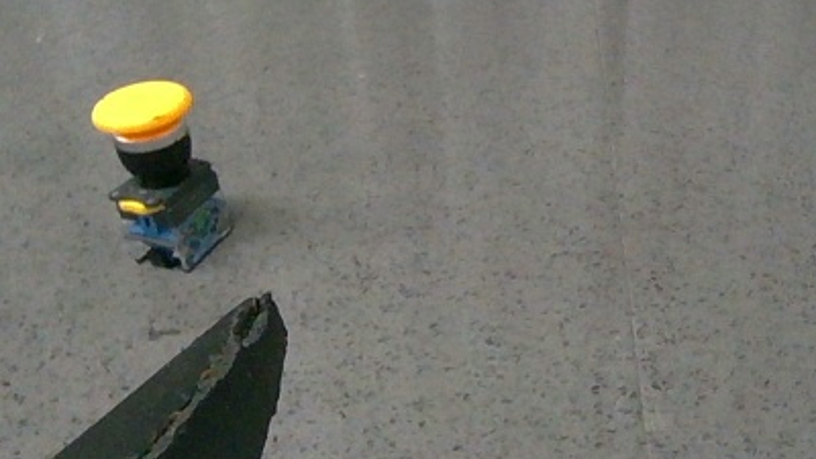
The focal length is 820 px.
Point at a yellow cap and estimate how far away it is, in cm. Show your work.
Pixel: (149, 109)
Endpoints: (92, 111), (188, 111)
Apparent span = 188 - 92 = 96 px
Physical span ~ 3.7 cm
Distance from the camera = focal length * physical span / apparent span = 820 * 3.7 / 96 = 31.6 cm
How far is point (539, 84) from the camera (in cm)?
51.4
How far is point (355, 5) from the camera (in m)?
0.632
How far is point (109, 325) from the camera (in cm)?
32.7
